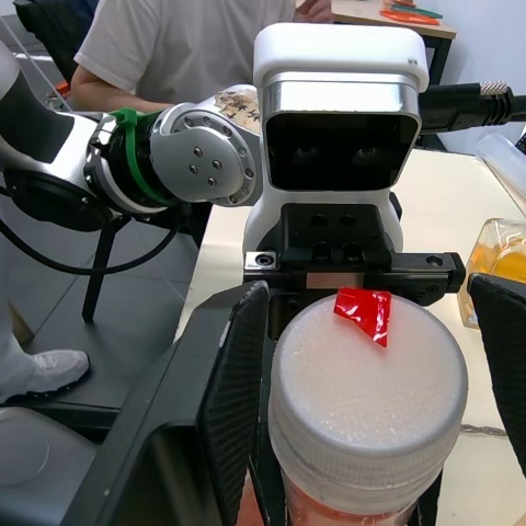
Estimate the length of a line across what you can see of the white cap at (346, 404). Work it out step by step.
Real span ≈ 3.6 cm
Opposite edges: (270, 403), (464, 406)
Apparent span = √((464 − 270)² + (406 − 403)²) = 194 px
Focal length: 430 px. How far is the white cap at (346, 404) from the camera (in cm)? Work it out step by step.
Depth = focal length × real span / apparent span = 430 × 3.6 / 194 = 8.0 cm
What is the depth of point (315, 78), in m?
0.11
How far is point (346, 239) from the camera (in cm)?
14.1
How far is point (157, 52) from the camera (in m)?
0.86
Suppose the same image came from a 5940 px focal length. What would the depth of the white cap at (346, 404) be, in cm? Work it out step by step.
Depth = focal length × real span / apparent span = 5940 × 3.6 / 194 = 110.2 cm
